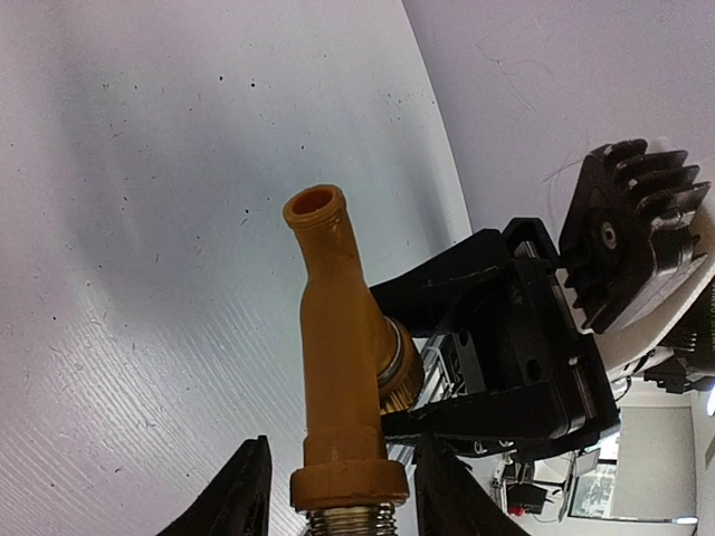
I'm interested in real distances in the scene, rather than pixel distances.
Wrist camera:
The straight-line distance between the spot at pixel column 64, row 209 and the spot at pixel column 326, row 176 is 22.2 cm.
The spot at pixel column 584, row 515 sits 339.2 cm from the camera.
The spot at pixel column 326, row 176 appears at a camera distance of 33.3 cm.
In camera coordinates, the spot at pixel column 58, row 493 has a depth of 13.6 cm.
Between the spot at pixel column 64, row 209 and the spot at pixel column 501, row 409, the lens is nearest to the spot at pixel column 501, row 409.
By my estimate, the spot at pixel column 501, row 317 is 15.4 cm from the camera.
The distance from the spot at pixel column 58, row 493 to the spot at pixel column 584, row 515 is 546.4 cm.
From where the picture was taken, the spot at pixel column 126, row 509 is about 16.6 cm away.
